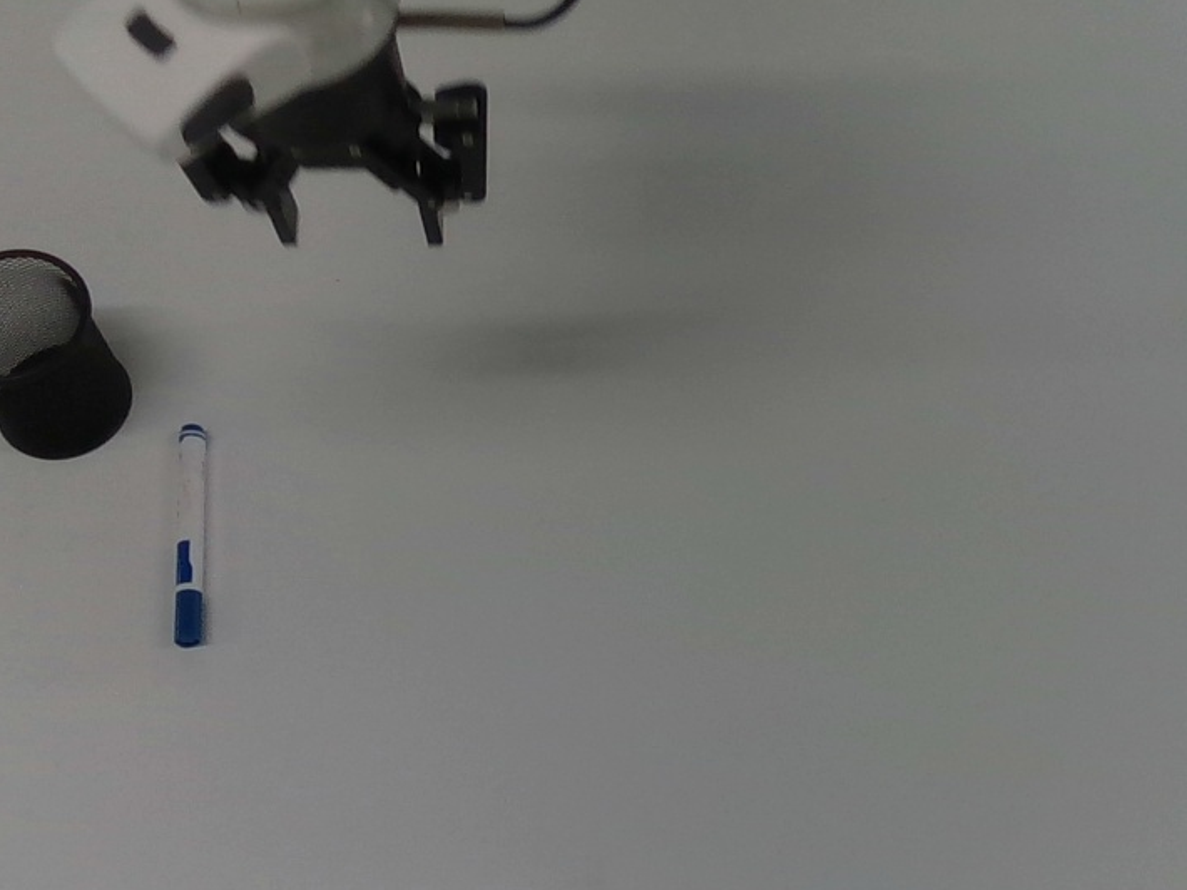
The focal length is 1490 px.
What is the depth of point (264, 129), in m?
0.604
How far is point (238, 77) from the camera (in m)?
0.537
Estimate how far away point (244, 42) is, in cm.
52.4
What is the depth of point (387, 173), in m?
0.667
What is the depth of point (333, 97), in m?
0.587
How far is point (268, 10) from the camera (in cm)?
52.1
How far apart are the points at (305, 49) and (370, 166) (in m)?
0.117
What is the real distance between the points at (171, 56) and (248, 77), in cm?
2.7
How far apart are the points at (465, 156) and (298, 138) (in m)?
0.083
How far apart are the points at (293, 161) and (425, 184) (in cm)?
6.2
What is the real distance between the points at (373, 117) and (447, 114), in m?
0.043
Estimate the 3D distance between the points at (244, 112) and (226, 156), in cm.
9.5
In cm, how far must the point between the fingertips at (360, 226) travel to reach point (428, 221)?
4.5
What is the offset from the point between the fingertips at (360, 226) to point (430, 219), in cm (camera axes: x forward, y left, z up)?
-2.7, -3.9, -0.2
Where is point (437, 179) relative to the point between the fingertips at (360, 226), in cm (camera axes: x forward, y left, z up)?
-4.8, -4.6, 1.2
